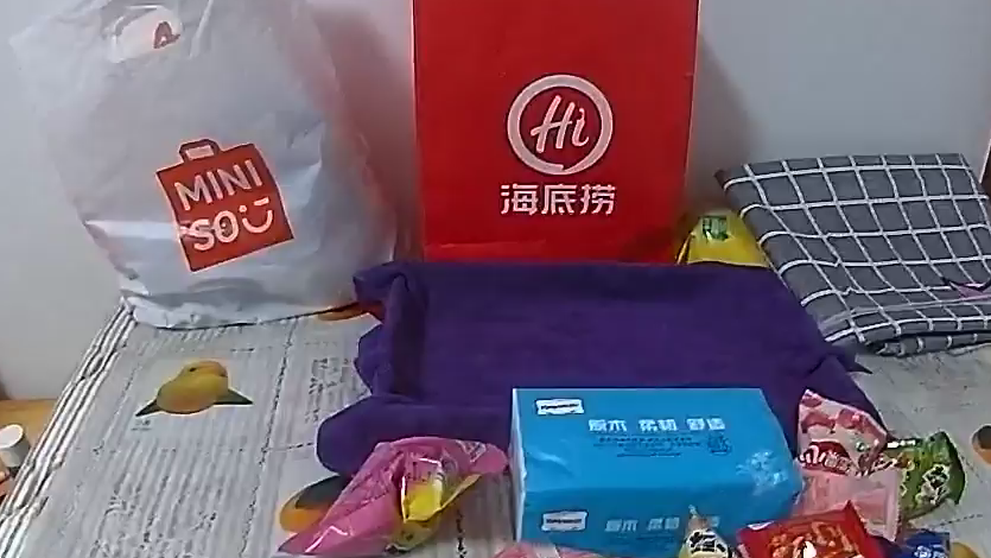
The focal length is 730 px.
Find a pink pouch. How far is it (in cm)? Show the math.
Position in the image: (393, 498)
Endpoints: (299, 556), (468, 441)
Apparent size = √((468 − 299)² + (556 − 441)²) = 204 px
Physical size ≈ 11.0 cm
Distance = focal length × physical size / apparent size = 730 × 11.0 / 204 = 39.4 cm
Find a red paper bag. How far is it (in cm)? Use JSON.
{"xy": [553, 112], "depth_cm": 55.1}
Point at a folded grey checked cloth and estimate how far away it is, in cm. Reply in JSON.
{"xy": [889, 242], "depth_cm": 63.6}
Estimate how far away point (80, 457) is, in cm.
45.2
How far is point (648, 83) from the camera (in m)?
0.541
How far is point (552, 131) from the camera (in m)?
0.559
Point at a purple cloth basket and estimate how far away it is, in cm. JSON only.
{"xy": [580, 337], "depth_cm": 57.3}
